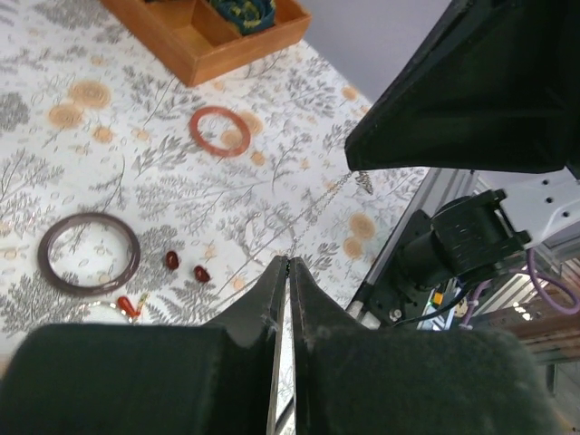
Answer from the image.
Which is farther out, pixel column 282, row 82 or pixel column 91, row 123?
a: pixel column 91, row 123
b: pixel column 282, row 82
b

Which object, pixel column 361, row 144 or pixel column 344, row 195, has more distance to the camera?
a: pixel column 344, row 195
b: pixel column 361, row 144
a

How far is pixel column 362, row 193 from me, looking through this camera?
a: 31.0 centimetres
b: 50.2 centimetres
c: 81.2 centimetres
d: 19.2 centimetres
b

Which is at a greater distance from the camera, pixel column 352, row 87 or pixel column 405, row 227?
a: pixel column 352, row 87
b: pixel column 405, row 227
a

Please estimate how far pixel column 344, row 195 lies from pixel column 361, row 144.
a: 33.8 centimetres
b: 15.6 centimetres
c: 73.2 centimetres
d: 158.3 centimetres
a

